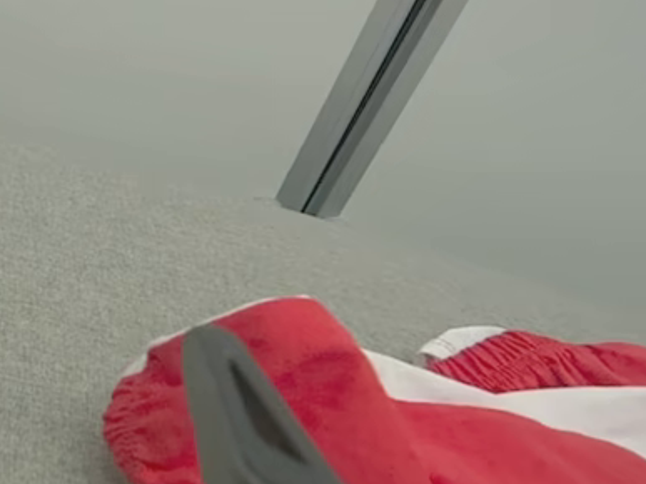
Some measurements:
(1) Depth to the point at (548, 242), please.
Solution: Approximately 0.869 metres
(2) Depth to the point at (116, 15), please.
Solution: Approximately 0.661 metres
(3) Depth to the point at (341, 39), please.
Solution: Approximately 0.721 metres
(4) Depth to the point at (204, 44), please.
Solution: Approximately 0.692 metres
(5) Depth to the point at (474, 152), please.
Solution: Approximately 0.803 metres
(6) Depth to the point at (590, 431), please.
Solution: Approximately 0.277 metres
